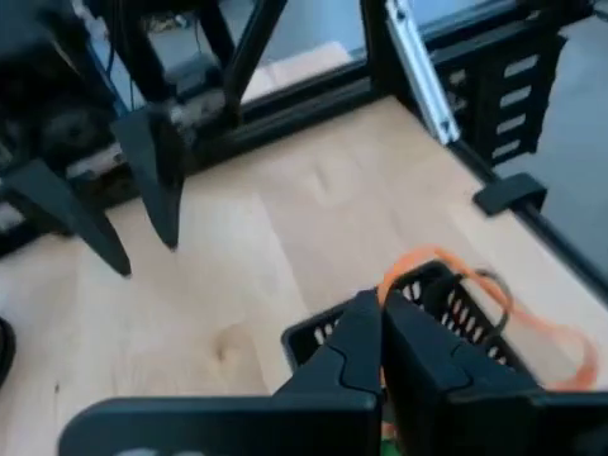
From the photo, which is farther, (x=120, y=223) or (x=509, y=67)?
(x=509, y=67)

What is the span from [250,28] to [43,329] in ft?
1.065

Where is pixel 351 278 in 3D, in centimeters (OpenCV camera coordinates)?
(3.8, 4.0, 32.5)

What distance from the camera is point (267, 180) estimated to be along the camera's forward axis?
0.429 m

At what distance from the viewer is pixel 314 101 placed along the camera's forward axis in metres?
0.476

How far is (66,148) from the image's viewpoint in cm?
24.4

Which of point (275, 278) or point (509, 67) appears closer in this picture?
point (275, 278)

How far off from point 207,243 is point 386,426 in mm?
236

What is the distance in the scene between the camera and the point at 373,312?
0.292ft

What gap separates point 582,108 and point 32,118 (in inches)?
70.57

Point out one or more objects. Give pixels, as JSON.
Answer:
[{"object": "orange rubber band", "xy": [535, 336]}]

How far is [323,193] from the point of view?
1.298 ft

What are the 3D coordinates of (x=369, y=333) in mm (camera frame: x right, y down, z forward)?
(13, 20, 78)

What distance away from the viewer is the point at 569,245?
0.293 metres

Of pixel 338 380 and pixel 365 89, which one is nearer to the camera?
pixel 338 380

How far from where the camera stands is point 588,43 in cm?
174.8

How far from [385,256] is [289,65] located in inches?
14.26

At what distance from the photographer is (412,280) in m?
0.251
